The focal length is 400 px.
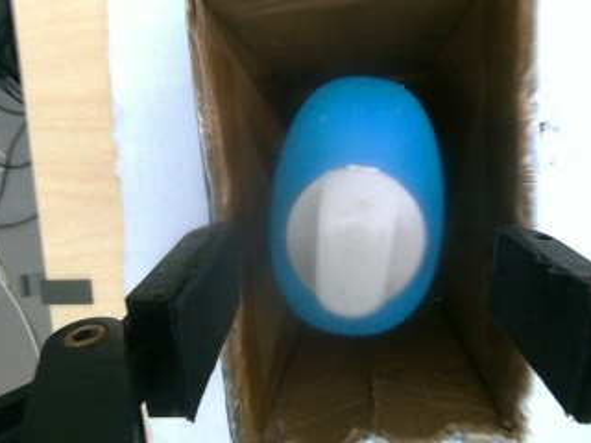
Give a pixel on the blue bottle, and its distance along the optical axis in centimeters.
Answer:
(357, 157), 11.0 centimeters

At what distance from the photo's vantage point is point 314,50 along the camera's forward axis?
6.81 inches

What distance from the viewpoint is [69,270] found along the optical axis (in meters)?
0.346

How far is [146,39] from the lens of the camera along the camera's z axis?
303 millimetres

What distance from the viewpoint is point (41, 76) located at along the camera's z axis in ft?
1.085

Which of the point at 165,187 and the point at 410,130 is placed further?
the point at 165,187

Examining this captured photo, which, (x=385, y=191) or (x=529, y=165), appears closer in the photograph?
(x=385, y=191)

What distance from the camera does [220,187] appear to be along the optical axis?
5.09 inches

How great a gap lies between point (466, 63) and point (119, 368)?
15.4 centimetres

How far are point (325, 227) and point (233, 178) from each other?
0.161 feet

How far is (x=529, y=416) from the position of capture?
109mm

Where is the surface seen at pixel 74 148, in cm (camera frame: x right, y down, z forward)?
(-17.6, -5.8, 33.2)

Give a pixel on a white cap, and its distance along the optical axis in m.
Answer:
(357, 242), 0.091 m

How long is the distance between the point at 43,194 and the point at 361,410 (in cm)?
31.8

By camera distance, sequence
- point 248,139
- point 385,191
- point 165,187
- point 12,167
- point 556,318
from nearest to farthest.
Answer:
point 556,318, point 385,191, point 248,139, point 165,187, point 12,167

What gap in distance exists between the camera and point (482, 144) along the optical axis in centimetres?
13.9

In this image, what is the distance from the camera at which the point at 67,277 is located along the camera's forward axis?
34.7 centimetres

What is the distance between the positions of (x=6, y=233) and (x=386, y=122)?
124.5cm

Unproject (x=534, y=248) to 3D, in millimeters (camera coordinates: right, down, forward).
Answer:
(49, 6, 79)
